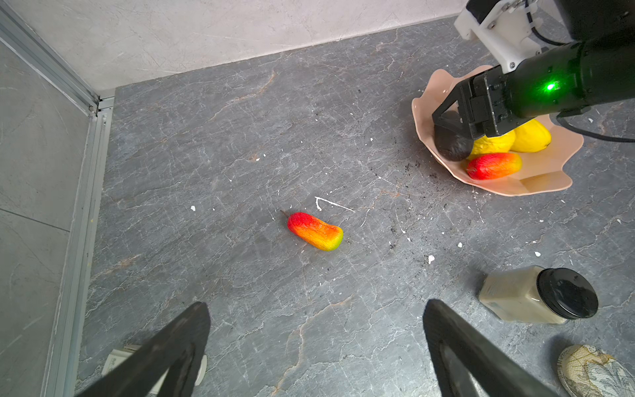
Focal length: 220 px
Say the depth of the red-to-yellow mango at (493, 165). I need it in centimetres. Its depth is about 33 centimetres.
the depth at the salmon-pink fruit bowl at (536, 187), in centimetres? It's roughly 33 centimetres from the lens.
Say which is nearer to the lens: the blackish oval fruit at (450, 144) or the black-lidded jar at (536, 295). Going with the black-lidded jar.
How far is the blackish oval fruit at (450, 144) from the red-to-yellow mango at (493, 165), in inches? Estimated: 3 inches.
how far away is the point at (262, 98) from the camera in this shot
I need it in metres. It's about 0.47 metres away.
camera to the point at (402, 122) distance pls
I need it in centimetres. Approximately 44 centimetres.
